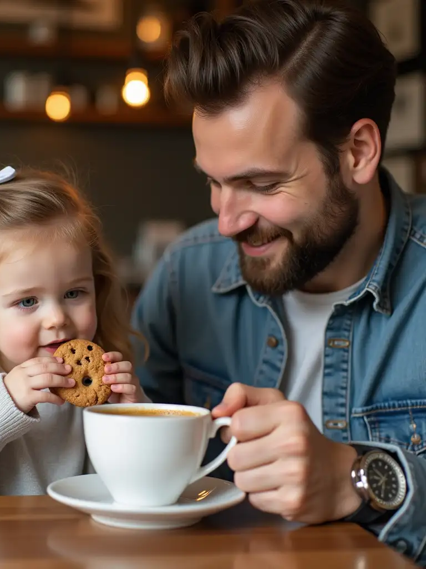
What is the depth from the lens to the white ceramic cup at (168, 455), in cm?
92.0
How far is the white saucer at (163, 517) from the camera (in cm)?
91.9
